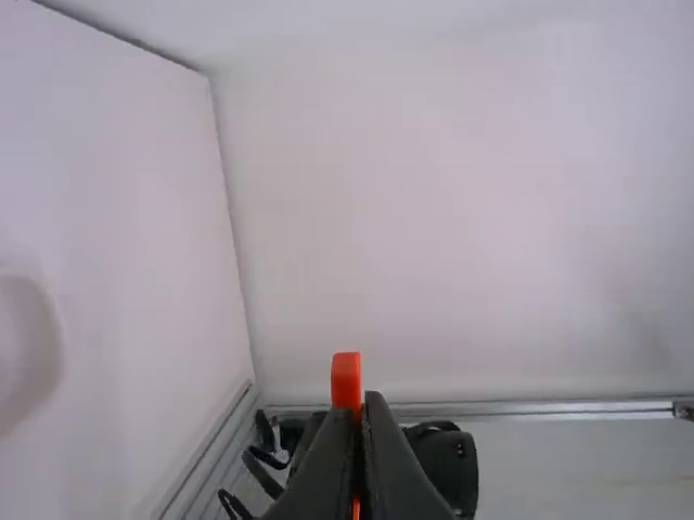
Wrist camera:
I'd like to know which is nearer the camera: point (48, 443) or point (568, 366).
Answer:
It's point (48, 443).
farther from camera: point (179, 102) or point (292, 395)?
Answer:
Probably point (292, 395).
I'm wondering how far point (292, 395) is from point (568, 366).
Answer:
About 64.7 cm, straight-line.
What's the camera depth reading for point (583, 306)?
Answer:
Maybe 91.1 cm.
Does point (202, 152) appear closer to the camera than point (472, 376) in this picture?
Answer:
Yes.
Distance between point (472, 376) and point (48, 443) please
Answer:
Estimated: 80.2 cm.
